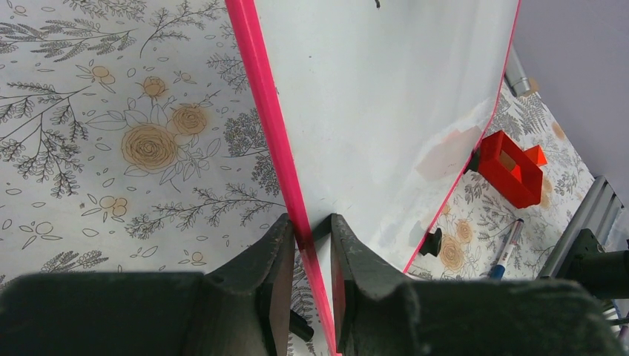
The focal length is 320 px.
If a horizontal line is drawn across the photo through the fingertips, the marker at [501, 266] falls below it.
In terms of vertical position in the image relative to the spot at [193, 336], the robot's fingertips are further up.
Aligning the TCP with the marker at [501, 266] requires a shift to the right.
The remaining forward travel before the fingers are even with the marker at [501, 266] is 3.4 in.
